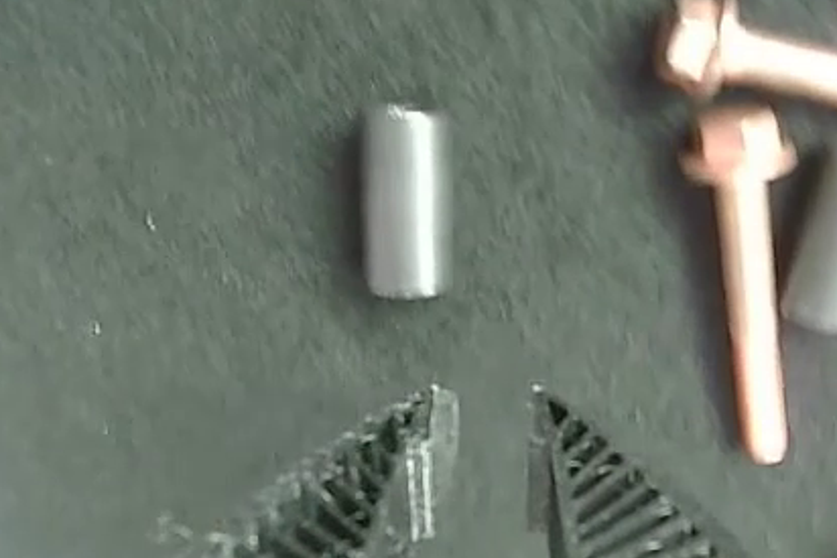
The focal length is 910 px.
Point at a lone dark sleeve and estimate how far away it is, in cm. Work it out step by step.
Location: (407, 199)
Endpoints: (406, 104), (406, 299)
Apparent size = 299 − 104 = 195 px
Actual size ≈ 3.7 cm
Depth = focal length × actual size ÷ apparent size = 910 × 3.7 ÷ 195 = 17.3 cm
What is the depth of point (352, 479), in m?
0.11
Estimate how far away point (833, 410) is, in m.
0.20
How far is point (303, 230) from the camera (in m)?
0.18
